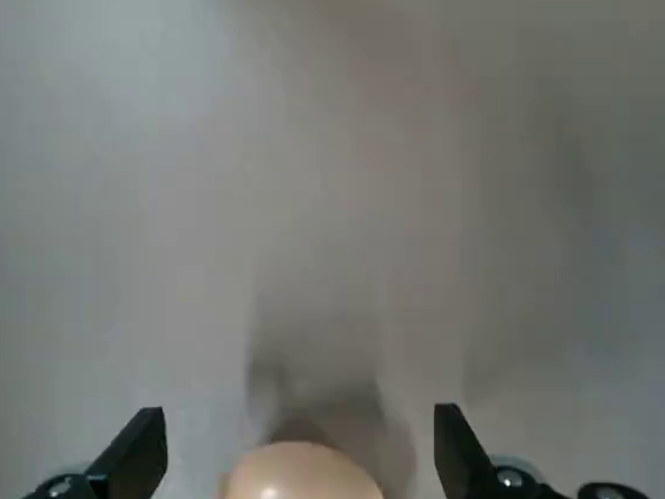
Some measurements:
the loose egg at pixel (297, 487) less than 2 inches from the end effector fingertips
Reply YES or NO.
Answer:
YES.
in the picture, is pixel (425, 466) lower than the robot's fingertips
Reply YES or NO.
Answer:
YES.
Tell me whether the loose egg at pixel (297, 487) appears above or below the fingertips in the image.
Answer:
Below.
